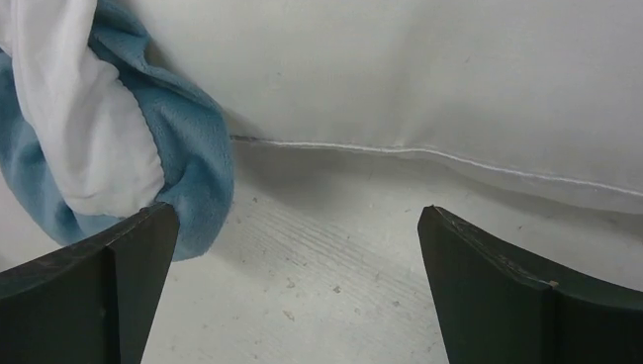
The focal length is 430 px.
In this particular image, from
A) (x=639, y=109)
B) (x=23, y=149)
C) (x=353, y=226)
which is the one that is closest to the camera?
(x=639, y=109)

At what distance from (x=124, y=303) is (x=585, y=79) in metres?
0.145

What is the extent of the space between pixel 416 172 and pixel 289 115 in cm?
13.6

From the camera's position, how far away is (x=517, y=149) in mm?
157

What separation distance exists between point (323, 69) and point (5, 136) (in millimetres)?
217

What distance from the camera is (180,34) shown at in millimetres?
181

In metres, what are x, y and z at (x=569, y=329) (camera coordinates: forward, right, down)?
(0.070, 0.039, 0.023)

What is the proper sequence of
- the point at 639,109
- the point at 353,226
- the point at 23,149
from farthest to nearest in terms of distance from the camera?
the point at 353,226
the point at 23,149
the point at 639,109

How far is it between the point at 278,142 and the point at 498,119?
0.109 metres

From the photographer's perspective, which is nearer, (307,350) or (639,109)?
(639,109)

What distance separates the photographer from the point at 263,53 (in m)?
0.173

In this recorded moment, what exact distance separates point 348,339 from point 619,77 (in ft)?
0.817

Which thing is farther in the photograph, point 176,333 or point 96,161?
point 176,333

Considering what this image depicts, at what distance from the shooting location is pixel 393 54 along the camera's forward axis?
15.3cm

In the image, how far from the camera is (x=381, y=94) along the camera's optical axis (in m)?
0.168

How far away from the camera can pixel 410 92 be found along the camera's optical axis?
0.530ft

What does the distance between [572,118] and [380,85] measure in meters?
0.065

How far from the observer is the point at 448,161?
0.612ft

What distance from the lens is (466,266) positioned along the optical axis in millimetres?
110

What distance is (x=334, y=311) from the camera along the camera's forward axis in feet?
1.052

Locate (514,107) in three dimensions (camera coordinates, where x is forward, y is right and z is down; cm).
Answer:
(14.6, 6.5, -2.5)

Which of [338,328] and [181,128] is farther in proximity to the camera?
[338,328]

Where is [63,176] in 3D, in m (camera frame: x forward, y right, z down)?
(0.183, -0.113, -0.002)
